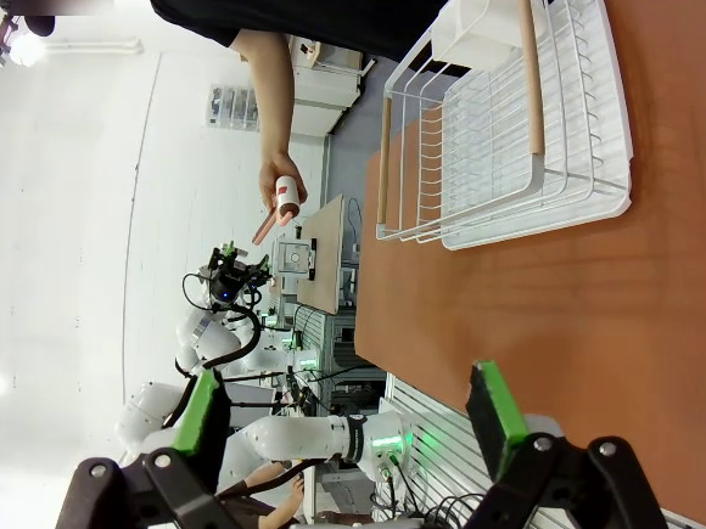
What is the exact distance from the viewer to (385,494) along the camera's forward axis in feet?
3.26

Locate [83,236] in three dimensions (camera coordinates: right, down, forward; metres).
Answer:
(-2.331, -0.244, 3.318)

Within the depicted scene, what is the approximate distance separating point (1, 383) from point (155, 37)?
346.6 centimetres

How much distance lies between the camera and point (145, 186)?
354.6 centimetres

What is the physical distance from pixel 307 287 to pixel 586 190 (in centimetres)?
208.8

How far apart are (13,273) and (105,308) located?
37.39 inches

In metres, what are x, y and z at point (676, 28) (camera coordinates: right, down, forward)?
(0.335, -0.246, 0.320)

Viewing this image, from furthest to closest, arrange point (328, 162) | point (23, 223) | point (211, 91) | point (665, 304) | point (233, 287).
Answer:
point (328, 162) → point (211, 91) → point (23, 223) → point (233, 287) → point (665, 304)

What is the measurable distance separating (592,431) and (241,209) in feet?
12.21

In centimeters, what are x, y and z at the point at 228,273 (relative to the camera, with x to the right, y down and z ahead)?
(-30.8, 2.1, 105.8)

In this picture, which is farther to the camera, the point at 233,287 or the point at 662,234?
the point at 233,287

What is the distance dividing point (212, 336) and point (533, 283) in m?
0.83

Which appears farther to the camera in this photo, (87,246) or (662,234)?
(87,246)

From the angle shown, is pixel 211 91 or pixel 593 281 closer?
pixel 593 281

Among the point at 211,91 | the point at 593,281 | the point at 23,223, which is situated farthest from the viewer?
the point at 211,91

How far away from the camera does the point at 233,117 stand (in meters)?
3.86

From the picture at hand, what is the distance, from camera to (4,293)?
9.865 feet

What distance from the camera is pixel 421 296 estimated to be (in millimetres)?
894

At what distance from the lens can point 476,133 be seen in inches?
28.57

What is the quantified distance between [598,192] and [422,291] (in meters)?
0.50

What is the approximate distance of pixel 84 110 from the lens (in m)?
3.35

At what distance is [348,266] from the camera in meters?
2.05

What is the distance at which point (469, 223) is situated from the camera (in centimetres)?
71.5
